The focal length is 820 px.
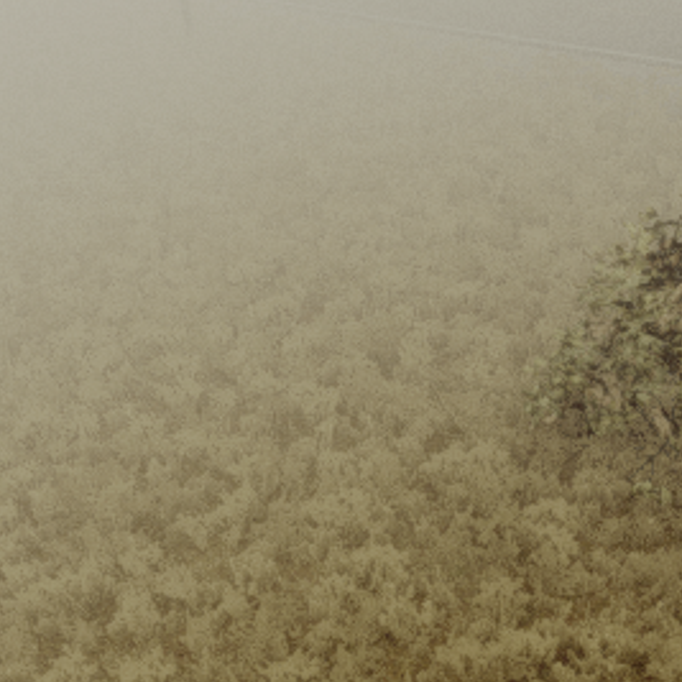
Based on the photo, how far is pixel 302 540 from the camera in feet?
30.9

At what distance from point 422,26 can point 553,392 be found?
22103mm

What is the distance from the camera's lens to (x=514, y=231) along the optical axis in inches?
617

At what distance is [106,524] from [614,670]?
599 cm

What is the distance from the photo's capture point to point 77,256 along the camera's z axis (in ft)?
55.8

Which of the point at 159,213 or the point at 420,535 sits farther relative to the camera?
the point at 159,213

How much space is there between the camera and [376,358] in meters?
12.4

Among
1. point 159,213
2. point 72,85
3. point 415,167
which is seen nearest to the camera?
point 159,213

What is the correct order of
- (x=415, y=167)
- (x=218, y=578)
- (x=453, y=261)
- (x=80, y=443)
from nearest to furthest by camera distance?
(x=218, y=578) → (x=80, y=443) → (x=453, y=261) → (x=415, y=167)

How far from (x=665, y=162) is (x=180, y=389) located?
36.0 feet

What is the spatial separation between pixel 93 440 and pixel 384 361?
4.32 m

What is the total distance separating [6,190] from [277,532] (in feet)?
44.7

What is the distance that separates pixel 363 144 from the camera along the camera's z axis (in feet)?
62.6

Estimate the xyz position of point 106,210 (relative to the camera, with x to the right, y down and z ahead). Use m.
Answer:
(-4.70, -2.50, 17.36)

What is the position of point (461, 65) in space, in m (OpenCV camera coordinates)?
(3.30, -7.25, 23.08)

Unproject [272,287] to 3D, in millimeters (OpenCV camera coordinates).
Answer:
(-1178, -855, 14750)

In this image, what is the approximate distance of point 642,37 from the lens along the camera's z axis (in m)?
24.7

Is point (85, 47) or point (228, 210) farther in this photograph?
point (85, 47)

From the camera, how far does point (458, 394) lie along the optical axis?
1120 cm

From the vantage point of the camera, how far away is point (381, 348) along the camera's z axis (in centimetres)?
1234

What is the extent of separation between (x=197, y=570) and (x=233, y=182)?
11.2m

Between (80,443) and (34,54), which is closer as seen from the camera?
(80,443)
